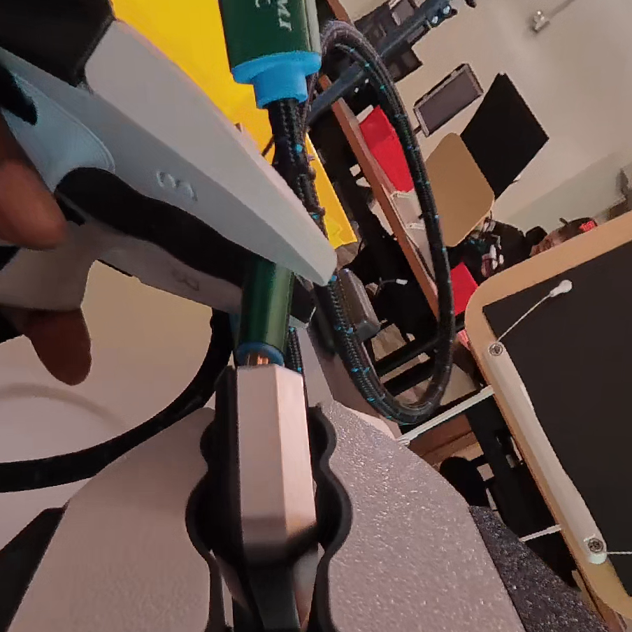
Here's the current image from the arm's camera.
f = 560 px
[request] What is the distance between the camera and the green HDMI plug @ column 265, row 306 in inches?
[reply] 4.8
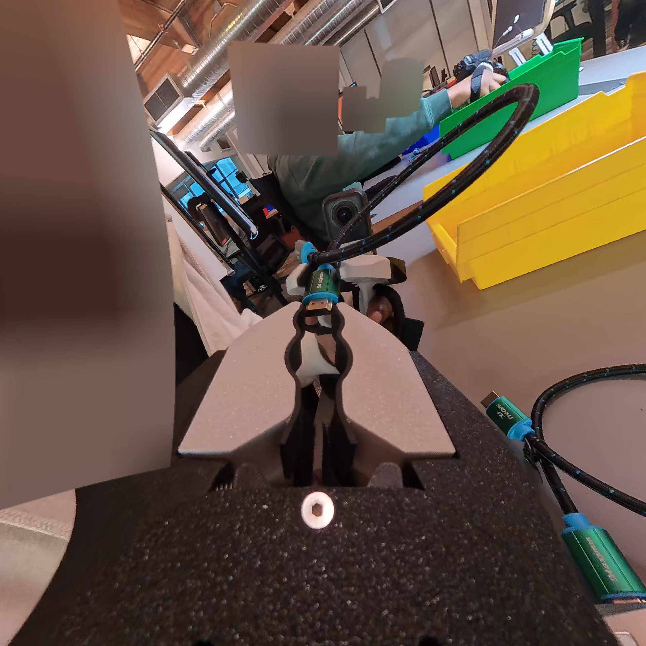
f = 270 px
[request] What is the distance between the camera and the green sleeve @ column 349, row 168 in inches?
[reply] 34.2
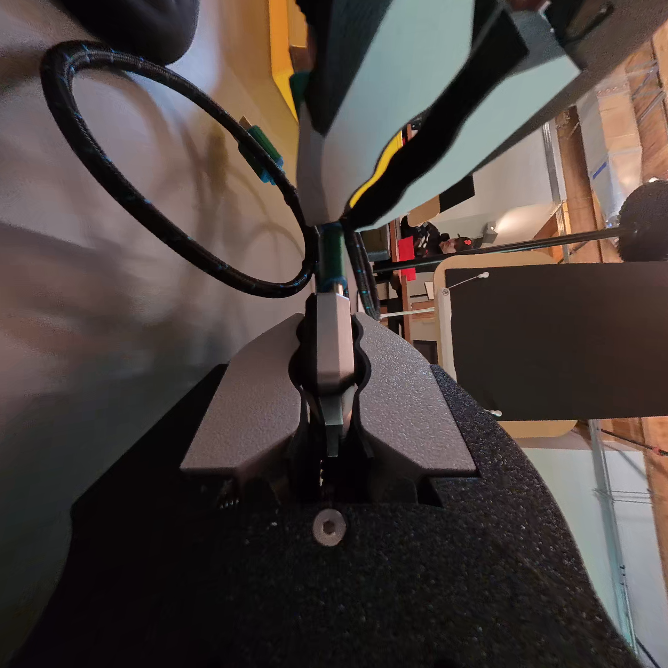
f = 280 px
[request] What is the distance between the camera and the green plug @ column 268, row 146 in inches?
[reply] 6.8
